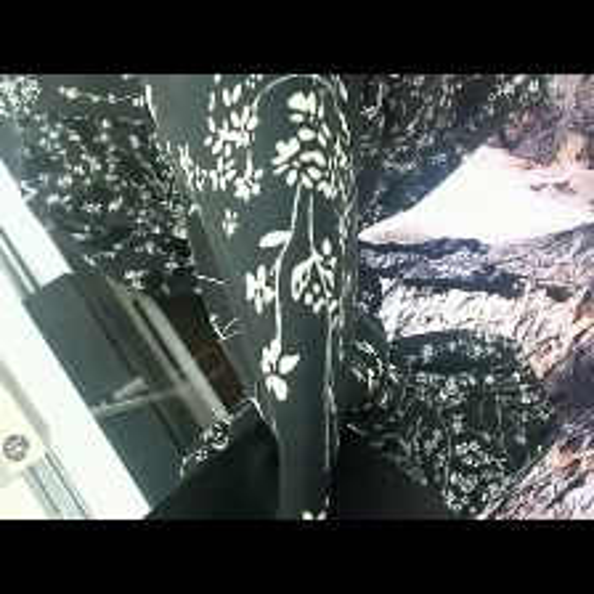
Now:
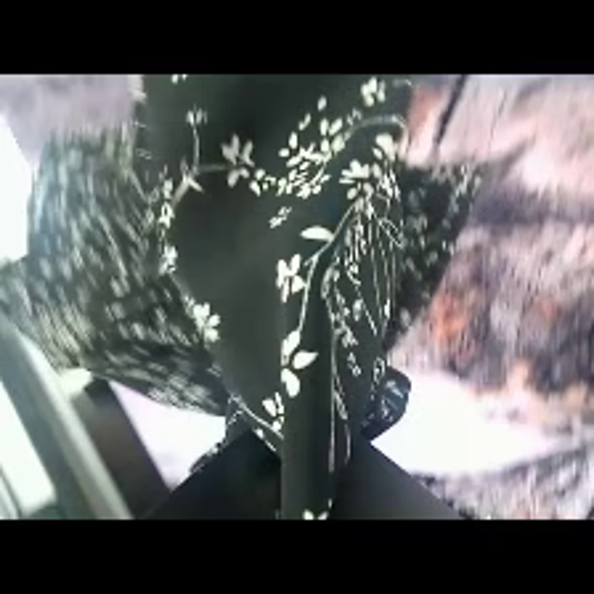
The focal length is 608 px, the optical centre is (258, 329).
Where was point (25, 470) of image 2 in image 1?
[38, 253]
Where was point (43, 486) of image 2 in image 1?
[59, 269]
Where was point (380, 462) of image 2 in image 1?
on the gripper
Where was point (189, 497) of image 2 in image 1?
on the gripper
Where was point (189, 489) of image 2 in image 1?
on the gripper
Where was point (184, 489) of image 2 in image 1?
on the gripper
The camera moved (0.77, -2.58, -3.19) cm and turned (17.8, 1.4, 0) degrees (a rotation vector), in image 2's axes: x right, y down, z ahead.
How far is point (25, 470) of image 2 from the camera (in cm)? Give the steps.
Match in image 1: (38, 253)
Lens distortion: small
Corrected for the turn = (38, 253) rotated by (-17.8, -1.4, 0) degrees = (19, 444)
Shift in y = 444 - 470 = -26 px
Pixels from centre = 444 - 329 = 115 px
Depth = (focal length · move down - pixels from centre · move ahead) / shift = (608 · (-2.58) - 115 · (-3.19)) / (-26) = (-1568.64 - (-366.85)) / (-26) = -1201.79 / (-26) = 46.2 cm
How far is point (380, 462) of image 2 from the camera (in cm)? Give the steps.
Match in image 1: it moves with the camera, so can't triangulate
Estimated depth ≈ 12.4 cm
